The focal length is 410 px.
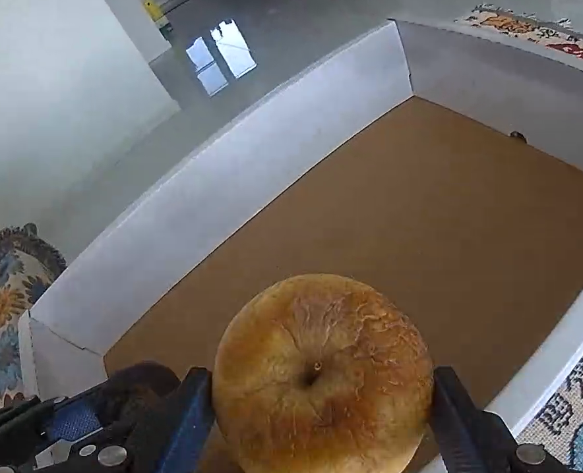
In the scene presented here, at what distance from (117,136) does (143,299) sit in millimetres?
1718

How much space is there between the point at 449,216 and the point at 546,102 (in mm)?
136

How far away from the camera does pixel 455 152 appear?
0.347 metres

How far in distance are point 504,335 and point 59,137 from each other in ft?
6.373

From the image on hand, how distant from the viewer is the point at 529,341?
22.1 centimetres

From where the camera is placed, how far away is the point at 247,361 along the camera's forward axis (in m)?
0.095

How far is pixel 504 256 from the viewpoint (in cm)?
26.6

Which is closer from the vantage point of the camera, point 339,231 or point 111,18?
point 339,231

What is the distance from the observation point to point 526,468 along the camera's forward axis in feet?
0.194

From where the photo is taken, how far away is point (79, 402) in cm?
16.1

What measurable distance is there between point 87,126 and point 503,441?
200.5 centimetres

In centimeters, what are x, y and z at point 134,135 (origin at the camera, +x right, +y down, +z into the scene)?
(-77.9, -51.0, 187.6)

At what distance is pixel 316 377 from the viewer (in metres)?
0.093

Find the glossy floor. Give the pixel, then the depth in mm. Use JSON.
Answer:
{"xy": [221, 58], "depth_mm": 2250}

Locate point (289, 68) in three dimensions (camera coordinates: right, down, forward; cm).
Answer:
(-1.7, -79.7, 180.7)

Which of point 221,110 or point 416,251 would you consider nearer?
point 416,251

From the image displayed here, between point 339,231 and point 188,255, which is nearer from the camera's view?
point 339,231

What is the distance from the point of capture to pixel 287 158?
380 millimetres
